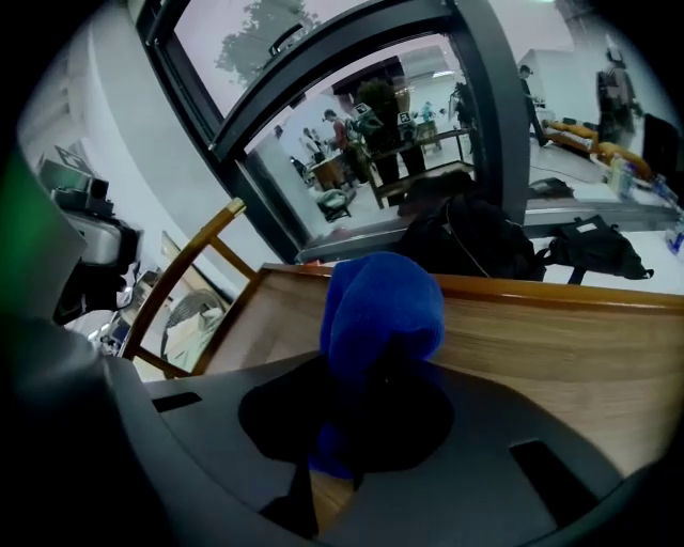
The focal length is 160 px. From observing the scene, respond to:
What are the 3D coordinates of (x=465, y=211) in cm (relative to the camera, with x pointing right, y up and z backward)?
(28.1, 14.9, -32.7)

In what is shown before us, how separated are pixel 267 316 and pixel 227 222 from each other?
0.185 metres

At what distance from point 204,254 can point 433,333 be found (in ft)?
2.403

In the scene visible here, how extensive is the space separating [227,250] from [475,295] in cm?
34.6

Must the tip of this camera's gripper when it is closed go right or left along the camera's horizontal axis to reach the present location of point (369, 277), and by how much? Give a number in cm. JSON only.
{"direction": "right", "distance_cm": 1.9}

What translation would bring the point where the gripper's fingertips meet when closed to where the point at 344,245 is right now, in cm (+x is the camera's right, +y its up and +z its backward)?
(-1.2, 17.7, -61.2)

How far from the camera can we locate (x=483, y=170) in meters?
0.354

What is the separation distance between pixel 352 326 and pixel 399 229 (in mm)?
605

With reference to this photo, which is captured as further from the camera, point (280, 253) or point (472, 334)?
point (280, 253)

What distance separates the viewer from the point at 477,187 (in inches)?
16.91

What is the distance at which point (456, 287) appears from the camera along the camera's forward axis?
3.91 inches

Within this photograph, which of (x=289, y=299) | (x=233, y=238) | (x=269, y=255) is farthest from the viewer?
(x=269, y=255)

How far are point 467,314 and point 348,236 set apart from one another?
70.7 centimetres

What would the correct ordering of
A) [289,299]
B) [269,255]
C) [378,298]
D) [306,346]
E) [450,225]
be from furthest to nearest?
[269,255] > [450,225] > [289,299] > [306,346] > [378,298]

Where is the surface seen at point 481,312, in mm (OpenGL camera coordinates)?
(88, -26, -88)

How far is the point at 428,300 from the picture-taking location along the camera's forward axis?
0.270ft

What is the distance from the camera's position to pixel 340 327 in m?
0.083

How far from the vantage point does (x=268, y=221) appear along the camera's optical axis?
2.341 ft

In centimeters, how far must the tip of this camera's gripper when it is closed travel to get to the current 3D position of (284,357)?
7.7

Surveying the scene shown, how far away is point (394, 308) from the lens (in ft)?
0.258

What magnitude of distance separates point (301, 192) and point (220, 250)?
81.2cm

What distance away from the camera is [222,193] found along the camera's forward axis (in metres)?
0.527

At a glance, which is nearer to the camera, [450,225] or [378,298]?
[378,298]

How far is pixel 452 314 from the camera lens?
0.098 m

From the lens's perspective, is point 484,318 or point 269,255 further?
point 269,255

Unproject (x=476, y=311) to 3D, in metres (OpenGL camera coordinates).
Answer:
(0.085, -0.026, -0.090)

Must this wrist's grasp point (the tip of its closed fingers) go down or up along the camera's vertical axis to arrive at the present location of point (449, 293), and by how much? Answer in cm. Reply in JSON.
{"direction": "up", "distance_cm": 3.8}
